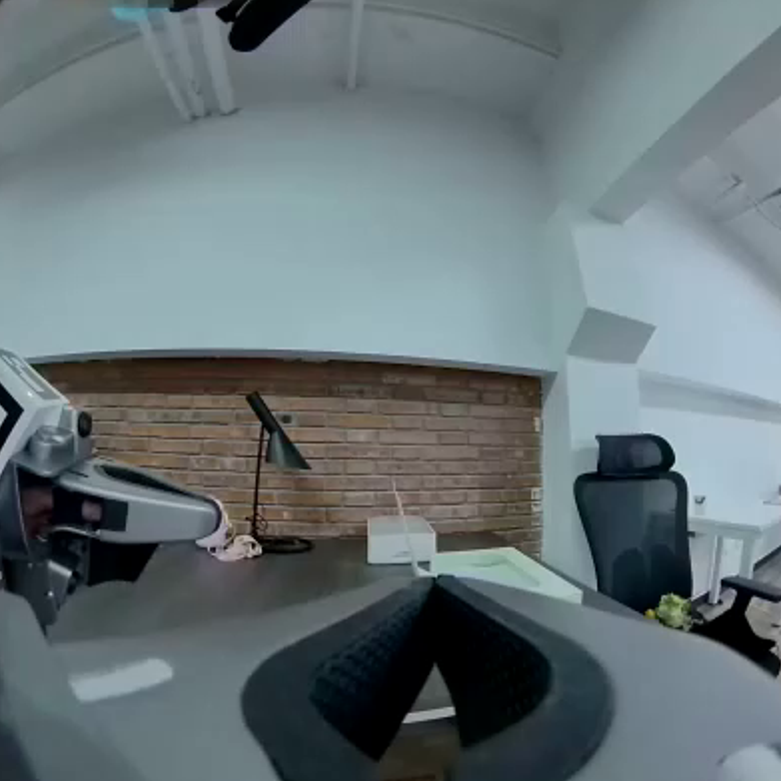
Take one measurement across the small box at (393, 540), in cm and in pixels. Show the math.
Physical size ~ 19.9 cm
Opposite edges: (368, 540), (434, 540)
Apparent size = 434 - 368 = 66 px
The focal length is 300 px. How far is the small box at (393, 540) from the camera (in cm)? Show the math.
Distance = focal length * physical size / apparent size = 300 * 19.9 / 66 = 90.5 cm
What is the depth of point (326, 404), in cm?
113.1
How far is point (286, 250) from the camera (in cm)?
100.1
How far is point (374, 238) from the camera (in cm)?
108.6
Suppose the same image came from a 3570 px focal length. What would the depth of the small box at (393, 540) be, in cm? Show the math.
Distance = focal length * physical size / apparent size = 3570 * 19.9 / 66 = 1076.4 cm
